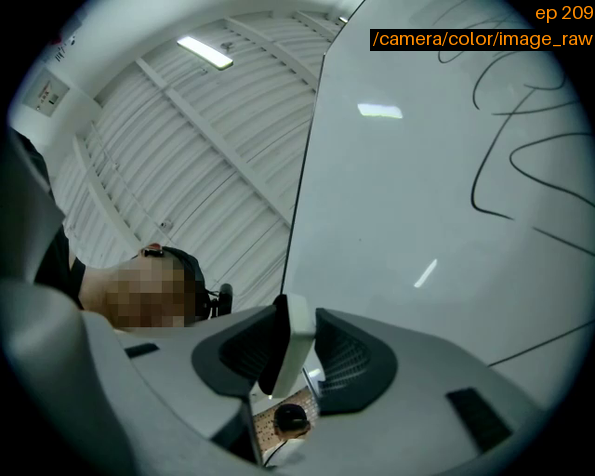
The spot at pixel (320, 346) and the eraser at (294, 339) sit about 2.1cm from each other.
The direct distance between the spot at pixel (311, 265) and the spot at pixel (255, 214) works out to 143.0cm.
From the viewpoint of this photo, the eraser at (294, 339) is 9.3cm away.
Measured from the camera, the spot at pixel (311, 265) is 28.5cm away.
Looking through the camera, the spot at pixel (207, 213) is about 139.7cm away.
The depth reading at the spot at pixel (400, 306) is 10.2cm.
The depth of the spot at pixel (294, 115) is 151.1cm.
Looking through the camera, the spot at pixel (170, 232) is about 127.4cm away.
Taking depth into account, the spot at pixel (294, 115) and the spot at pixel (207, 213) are 165.8cm apart.
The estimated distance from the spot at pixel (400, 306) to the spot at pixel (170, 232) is 193.9cm.
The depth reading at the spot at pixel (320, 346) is 9.0cm.
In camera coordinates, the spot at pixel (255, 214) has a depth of 157.9cm.
